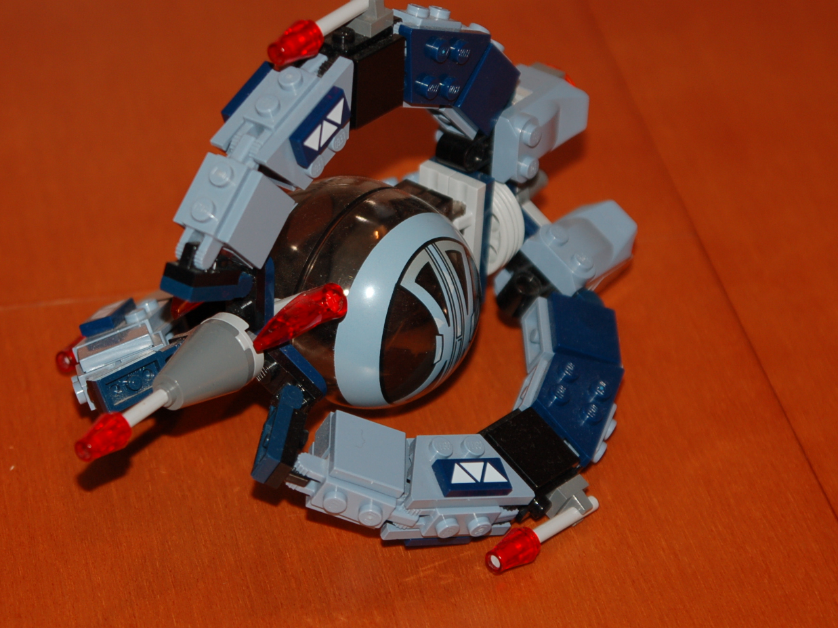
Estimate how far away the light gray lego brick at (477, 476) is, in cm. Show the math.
Opposite edges: (404, 499), (534, 495)
True span ≈ 2.8 cm
Apparent span = √((534 − 404)² + (499 − 495)²) = 130 px
Focal length ≈ 3880 px
Depth = focal length × true span / apparent span = 3880 × 2.8 / 130 = 83.6 cm
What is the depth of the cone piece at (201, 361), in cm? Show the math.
Opposite edges: (155, 390), (250, 336)
True span ≈ 2.3 cm
Apparent span = √((250 − 155)² + (390 − 336)²) = 109 px
Depth = focal length × true span / apparent span = 3880 × 2.3 / 109 = 81.9 cm
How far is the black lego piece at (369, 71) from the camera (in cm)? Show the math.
Opposite edges: (352, 30), (352, 128)
True span ≈ 2.1 cm
Apparent span = 128 − 30 = 98 px
Depth = focal length × true span / apparent span = 3880 × 2.1 / 98 = 83.1 cm
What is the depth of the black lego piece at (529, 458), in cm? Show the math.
Opposite edges: (504, 416), (545, 513)
True span ≈ 2.3 cm
Apparent span = √((545 − 504)² + (513 − 416)²) = 105 px
Depth = focal length × true span / apparent span = 3880 × 2.3 / 105 = 85.0 cm
